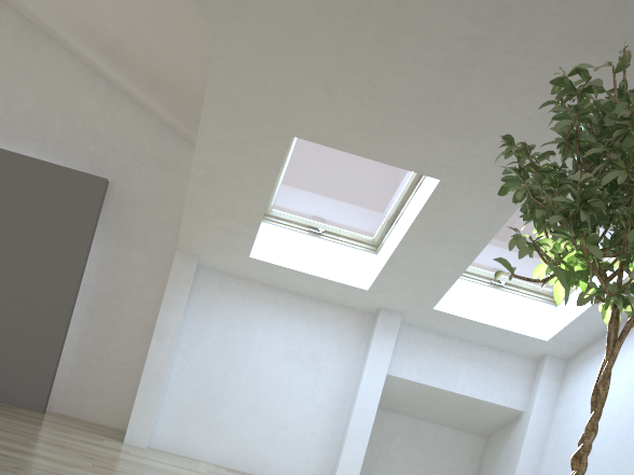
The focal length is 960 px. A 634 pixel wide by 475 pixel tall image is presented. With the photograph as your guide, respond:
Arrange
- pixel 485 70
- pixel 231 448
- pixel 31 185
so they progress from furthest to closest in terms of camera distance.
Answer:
pixel 31 185 → pixel 231 448 → pixel 485 70

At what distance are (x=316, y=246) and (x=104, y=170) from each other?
7.88 ft

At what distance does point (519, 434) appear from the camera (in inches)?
339

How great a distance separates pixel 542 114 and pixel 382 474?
4659 mm

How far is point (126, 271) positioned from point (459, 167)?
3.97 meters

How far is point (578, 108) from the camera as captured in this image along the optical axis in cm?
250

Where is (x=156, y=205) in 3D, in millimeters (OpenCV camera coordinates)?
(-1541, -304, 9266)

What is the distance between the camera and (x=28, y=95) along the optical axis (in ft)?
30.3

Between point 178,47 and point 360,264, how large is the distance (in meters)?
2.55

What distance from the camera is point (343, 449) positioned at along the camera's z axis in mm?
8228

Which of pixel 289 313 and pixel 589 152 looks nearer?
pixel 589 152

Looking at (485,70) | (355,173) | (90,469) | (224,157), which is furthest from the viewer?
(355,173)

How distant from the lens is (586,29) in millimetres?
5164

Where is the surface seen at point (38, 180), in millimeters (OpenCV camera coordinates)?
(-2557, -517, 8834)

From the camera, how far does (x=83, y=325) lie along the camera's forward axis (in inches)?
356

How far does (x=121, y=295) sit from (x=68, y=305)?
22.3 inches

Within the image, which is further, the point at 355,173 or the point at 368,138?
the point at 355,173

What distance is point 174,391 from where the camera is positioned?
8.26 meters

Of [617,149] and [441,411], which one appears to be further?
[441,411]

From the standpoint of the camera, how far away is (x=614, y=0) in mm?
4963

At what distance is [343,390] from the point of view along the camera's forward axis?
8.46 metres

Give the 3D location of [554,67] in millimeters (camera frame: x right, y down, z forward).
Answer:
(1303, -923, 5447)

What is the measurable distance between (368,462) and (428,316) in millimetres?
1815
